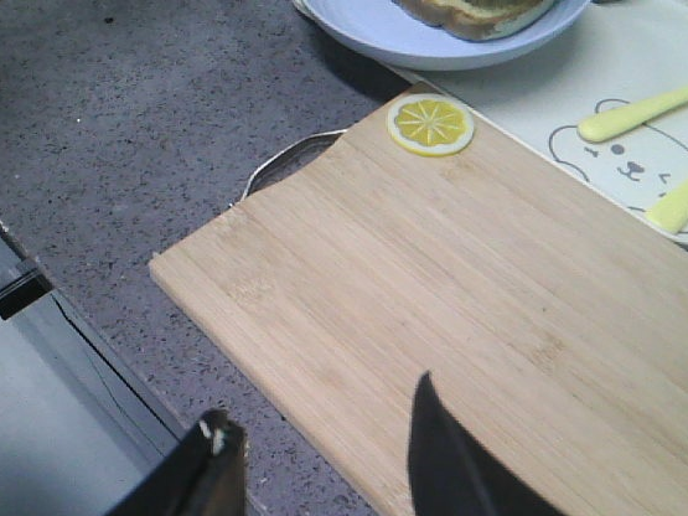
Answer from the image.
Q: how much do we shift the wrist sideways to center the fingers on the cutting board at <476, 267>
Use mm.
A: right: 91 millimetres
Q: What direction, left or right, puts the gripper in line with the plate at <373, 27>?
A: right
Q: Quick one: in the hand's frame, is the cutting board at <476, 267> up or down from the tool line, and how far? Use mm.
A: down: 44 millimetres
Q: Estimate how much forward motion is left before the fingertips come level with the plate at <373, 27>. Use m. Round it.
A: 0.42 metres
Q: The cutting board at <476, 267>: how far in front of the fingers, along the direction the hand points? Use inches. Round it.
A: 9 inches
